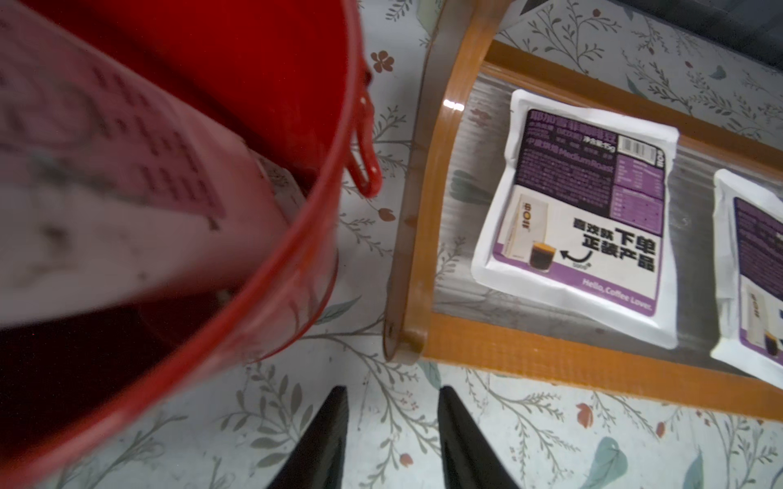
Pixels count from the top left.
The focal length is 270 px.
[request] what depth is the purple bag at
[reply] I'd say 14.2 cm.
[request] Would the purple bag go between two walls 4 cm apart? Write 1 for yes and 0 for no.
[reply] 0
